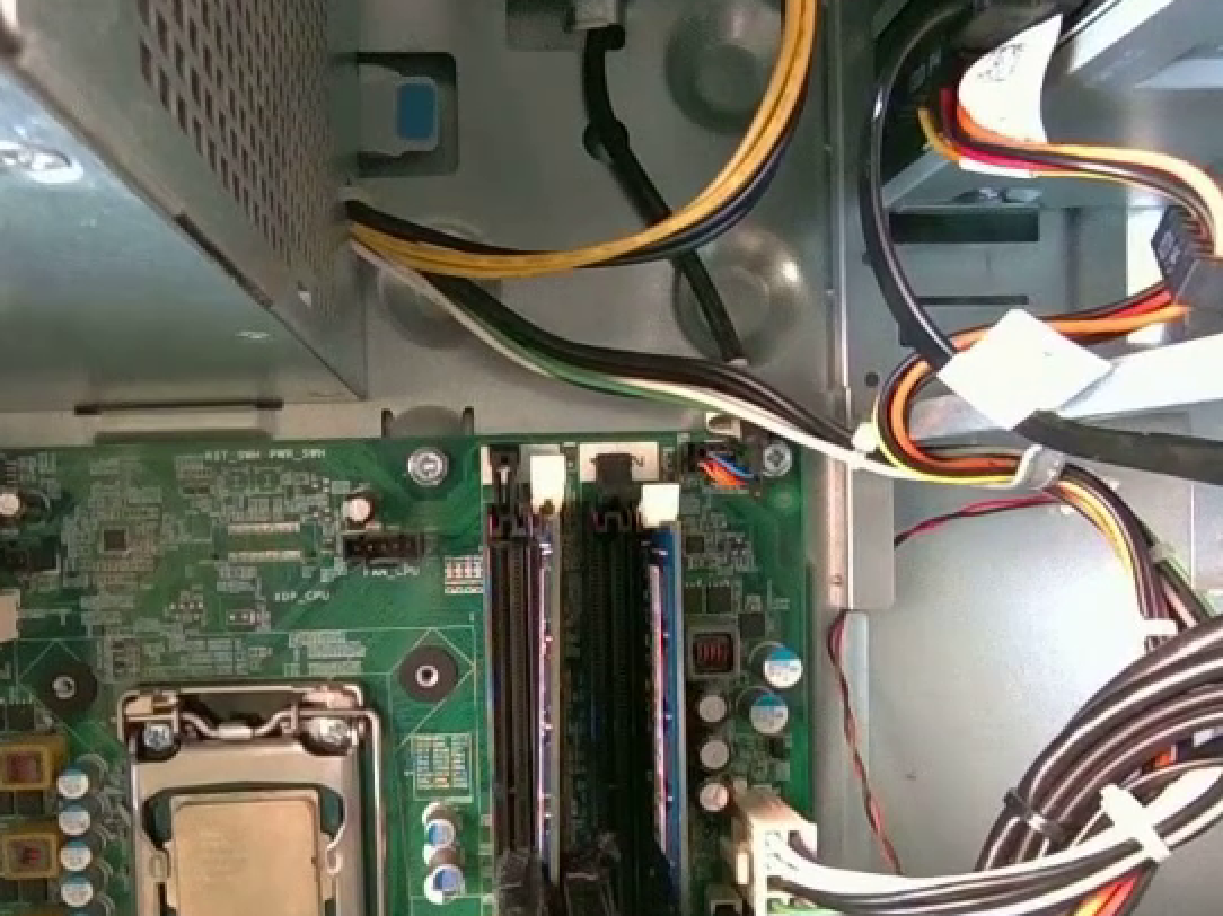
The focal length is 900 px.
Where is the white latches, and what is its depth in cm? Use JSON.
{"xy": [657, 506], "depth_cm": 16.8}
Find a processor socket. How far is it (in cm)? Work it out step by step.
Position in the image: (242, 862)
Endpoints: (134, 850), (364, 832)
Size in the image = sqrt((364 - 134)**2 + (850 - 832)**2) = 231 px
Physical size ~ 4.7 cm
Distance = focal length * physical size / size in the image = 900 * 4.7 / 231 = 18.3 cm
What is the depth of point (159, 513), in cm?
18.5
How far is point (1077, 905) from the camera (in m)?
0.14
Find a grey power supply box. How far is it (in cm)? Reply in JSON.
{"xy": [7, 231], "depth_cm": 7.1}
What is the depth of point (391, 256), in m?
0.17
